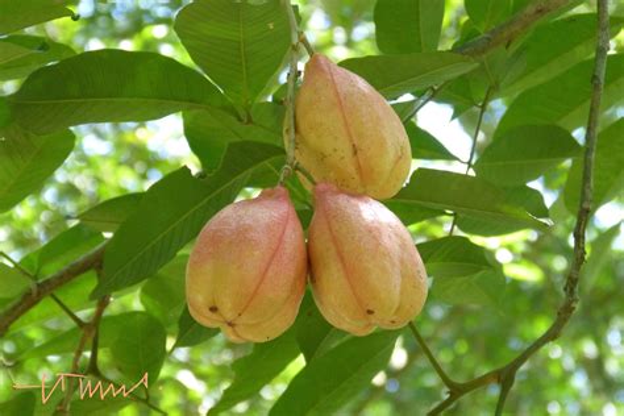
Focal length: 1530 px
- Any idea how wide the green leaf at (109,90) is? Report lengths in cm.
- I'd put it at 3.9 centimeters.
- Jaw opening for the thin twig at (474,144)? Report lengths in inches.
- Around 0.1 inches, I'd say.
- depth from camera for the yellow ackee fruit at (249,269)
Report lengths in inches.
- It's about 28.2 inches away.
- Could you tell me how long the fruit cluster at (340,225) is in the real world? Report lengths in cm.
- Maybe 13.1 centimeters.
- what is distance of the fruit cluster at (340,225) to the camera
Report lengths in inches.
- About 29.2 inches.
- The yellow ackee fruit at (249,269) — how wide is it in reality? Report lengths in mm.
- About 56 millimeters across.
